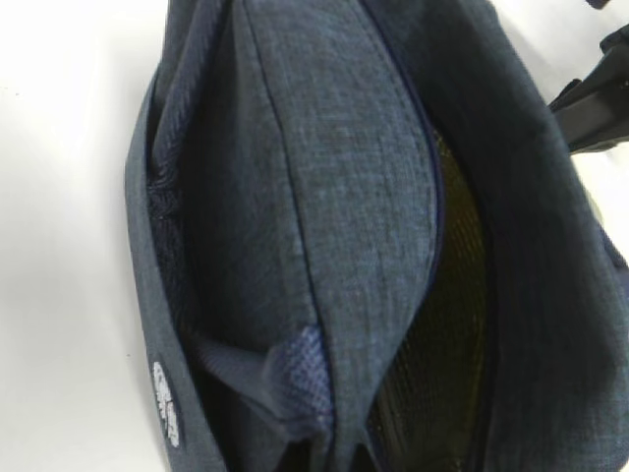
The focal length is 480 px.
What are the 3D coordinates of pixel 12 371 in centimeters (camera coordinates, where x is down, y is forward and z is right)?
(8.8, 28.6, -17.7)

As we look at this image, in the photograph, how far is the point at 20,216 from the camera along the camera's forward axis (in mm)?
311

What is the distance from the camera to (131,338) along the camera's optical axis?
303 millimetres

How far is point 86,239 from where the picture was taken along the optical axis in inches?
12.40

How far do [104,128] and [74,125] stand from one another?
0.019m

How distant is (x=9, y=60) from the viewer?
0.336m

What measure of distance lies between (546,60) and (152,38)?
1.111ft

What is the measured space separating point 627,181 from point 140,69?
1.349 ft

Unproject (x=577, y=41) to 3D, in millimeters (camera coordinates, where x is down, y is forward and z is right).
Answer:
(-166, 455, 245)

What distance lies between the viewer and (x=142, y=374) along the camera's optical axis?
0.299m

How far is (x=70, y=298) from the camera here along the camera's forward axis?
30.3 cm

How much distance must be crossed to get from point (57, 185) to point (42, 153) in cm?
2.4

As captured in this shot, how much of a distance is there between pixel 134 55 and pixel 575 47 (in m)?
0.387

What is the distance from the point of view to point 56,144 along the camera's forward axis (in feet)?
1.077

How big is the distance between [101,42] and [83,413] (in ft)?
0.829

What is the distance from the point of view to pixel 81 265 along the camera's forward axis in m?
0.310

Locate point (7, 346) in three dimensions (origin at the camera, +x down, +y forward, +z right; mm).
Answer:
(75, 289, -182)

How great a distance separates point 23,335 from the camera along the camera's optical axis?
0.292 m
